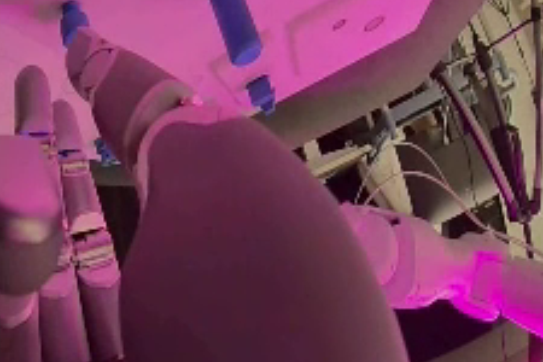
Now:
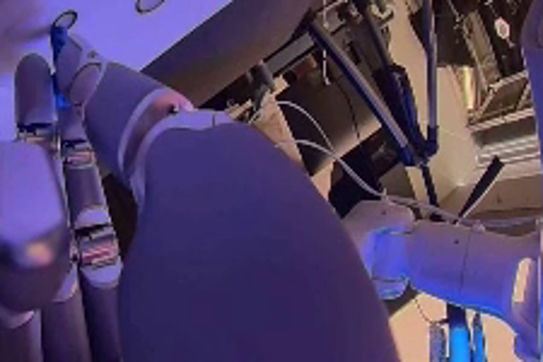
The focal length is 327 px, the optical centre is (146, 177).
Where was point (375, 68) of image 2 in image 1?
[492, 127]
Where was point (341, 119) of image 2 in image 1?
[455, 180]
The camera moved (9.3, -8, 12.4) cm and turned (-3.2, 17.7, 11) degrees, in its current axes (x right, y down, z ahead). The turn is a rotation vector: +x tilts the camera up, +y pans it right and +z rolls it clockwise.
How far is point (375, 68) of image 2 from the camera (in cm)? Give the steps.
Match in image 1: (492, 127)
Lens distortion: too large to triangulate
Depth ≈ 65.5 cm
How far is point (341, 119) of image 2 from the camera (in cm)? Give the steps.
Match in image 1: (455, 180)
Lens distortion: too large to triangulate
Depth ≈ 132.0 cm
